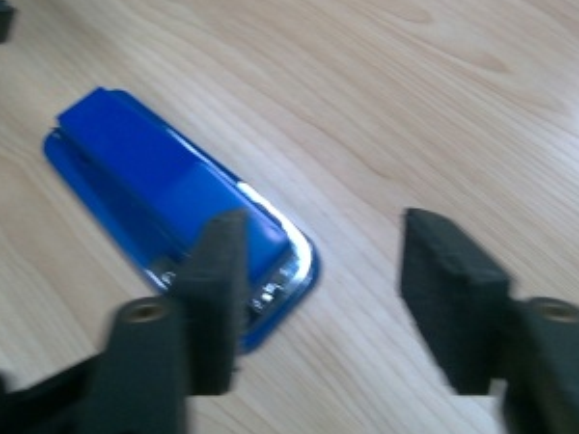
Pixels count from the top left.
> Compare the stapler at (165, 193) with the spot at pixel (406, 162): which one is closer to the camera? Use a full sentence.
For the stapler at (165, 193) versus the spot at pixel (406, 162), closer to the camera is the stapler at (165, 193).
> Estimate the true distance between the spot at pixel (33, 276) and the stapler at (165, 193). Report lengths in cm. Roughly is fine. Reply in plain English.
Straight-line distance, the spot at pixel (33, 276) to the stapler at (165, 193): 7 centimetres.
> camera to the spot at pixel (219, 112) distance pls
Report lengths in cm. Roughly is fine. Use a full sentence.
Relative to the camera, the spot at pixel (219, 112) sits at a depth of 21 centimetres.
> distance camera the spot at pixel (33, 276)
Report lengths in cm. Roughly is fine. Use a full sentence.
The spot at pixel (33, 276) lies at roughly 17 centimetres from the camera.
